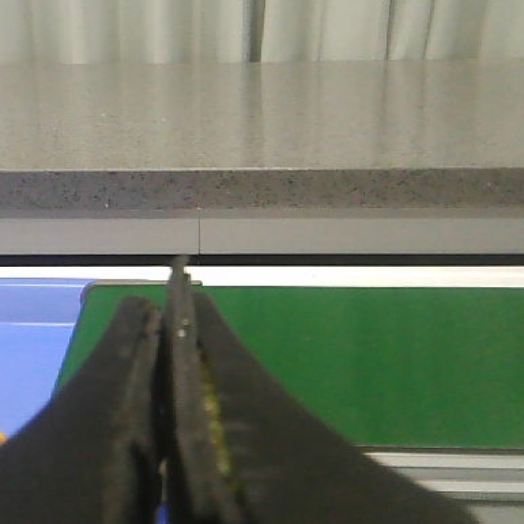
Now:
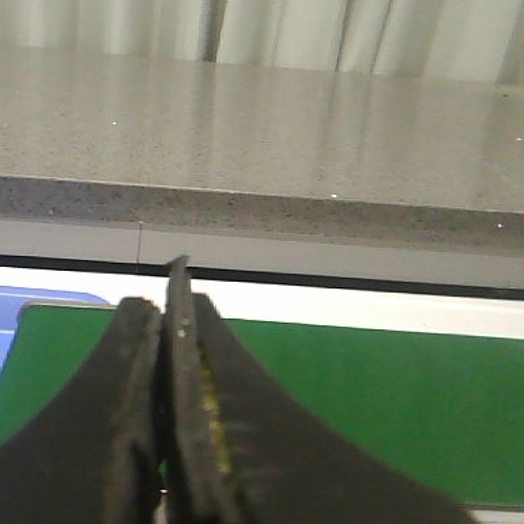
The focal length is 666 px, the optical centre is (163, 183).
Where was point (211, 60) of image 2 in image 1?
[255, 61]
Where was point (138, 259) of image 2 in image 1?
[199, 249]
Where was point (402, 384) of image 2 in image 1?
[501, 337]
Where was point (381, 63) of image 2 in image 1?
[433, 48]
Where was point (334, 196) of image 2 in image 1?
[400, 165]
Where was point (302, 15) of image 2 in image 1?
[345, 7]
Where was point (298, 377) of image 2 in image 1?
[385, 336]
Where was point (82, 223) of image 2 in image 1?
[138, 215]
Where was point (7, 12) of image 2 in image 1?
[49, 33]
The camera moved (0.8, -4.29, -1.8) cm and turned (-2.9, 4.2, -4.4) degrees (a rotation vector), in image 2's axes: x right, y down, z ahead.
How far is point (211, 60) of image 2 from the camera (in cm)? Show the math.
Match in image 1: (255, 61)
Lens distortion: small
Without the rotation = (255, 61) rotated by (2.9, -4.2, 4.4) degrees = (217, 33)
Disparity in y = 33 - 60 = -27 px
Pixels from centre = 33 - 183 = -150 px
Depth = (focal length * move down - pixels from centre * move ahead) / disparity = (666 * (-4.29) - (-150) * (-1.8)) / (-27) = (-2857.14 - 270) / (-27) = -3127.14 / (-27) = 115.8 cm
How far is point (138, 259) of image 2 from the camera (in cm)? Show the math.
Match in image 1: (199, 249)
Lens distortion: small
Without the rotation = (199, 249) rotated by (2.9, -4.2, 4.4) degrees = (146, 216)
Disparity in y = 216 - 259 = -43 px
Pixels from centre = 216 - 183 = 33 px
Depth = (focal length * move down - pixels from centre * move ahead) / disparity = (666 * (-4.29) - 33 * (-1.8)) / (-43) = (-2857.14 - (-59.4)) / (-43) = -2797.74 / (-43) = 65.1 cm
